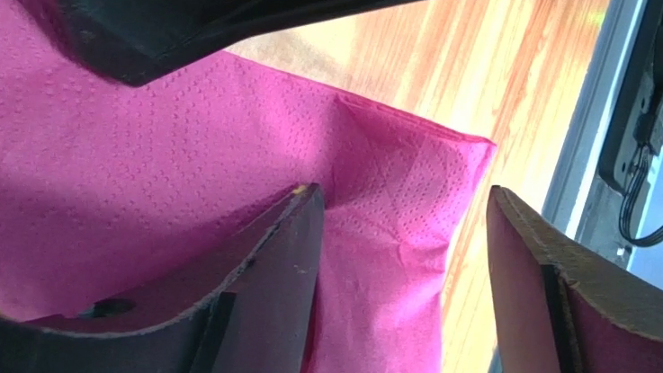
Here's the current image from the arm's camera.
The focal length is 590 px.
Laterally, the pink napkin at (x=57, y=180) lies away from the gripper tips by 0.062 meters to the left.
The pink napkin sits 0.105 meters from the camera.
